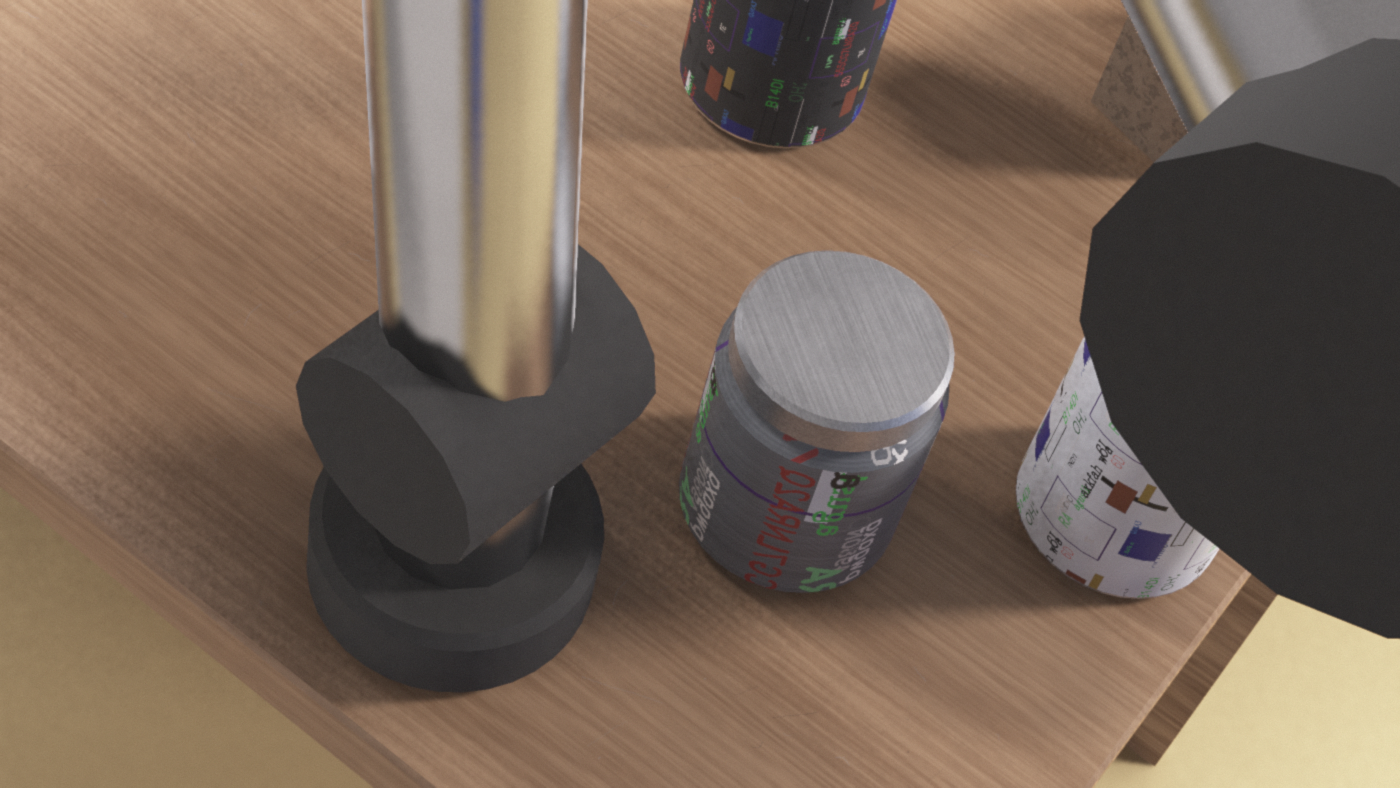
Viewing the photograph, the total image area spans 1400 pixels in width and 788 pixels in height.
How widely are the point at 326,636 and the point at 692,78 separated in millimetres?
273

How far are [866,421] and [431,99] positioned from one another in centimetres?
20.2

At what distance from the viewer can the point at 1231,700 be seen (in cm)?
185.8

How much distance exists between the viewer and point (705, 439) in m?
0.762

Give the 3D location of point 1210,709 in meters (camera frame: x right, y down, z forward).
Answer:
(0.400, 0.247, 1.850)

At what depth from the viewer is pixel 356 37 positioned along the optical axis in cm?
90.7

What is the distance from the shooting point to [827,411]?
2.351 ft

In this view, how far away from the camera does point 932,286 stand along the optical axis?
0.883 metres

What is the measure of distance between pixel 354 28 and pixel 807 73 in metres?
0.179

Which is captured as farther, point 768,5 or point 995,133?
point 995,133

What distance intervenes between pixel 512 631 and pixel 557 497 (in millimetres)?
51

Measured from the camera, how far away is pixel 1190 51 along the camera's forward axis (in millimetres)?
299

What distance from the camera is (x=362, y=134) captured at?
88.0cm

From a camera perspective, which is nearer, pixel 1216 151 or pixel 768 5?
pixel 1216 151

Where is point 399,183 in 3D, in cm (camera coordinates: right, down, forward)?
(-7.7, -5.4, 60.2)

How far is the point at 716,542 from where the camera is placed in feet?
2.570

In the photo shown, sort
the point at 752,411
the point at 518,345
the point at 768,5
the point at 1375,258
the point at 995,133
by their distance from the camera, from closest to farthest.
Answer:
the point at 1375,258, the point at 518,345, the point at 752,411, the point at 768,5, the point at 995,133

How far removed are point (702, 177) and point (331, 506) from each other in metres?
0.224

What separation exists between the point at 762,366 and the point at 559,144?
14.7cm

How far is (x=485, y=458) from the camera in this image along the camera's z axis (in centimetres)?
65.5

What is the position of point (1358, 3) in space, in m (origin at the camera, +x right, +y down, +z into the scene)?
(0.079, -0.047, 0.283)

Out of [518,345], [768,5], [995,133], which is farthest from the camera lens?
[995,133]
